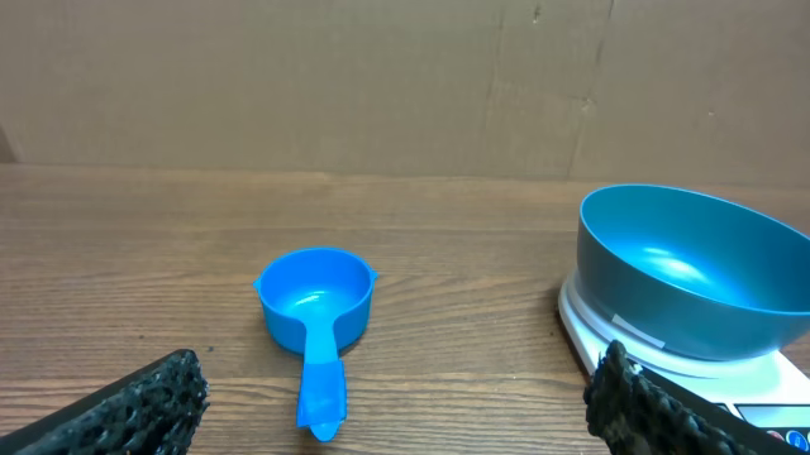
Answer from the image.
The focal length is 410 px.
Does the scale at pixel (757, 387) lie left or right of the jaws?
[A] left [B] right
[B] right

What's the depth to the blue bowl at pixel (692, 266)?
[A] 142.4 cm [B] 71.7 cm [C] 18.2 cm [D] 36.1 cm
[D] 36.1 cm

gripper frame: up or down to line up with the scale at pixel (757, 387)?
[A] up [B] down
[B] down

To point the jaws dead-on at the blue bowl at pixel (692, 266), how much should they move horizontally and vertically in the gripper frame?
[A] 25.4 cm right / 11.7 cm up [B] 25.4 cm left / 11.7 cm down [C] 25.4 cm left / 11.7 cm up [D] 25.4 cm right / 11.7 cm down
[D] 25.4 cm right / 11.7 cm down

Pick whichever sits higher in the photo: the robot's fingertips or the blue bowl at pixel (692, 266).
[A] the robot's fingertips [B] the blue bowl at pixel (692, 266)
[B] the blue bowl at pixel (692, 266)

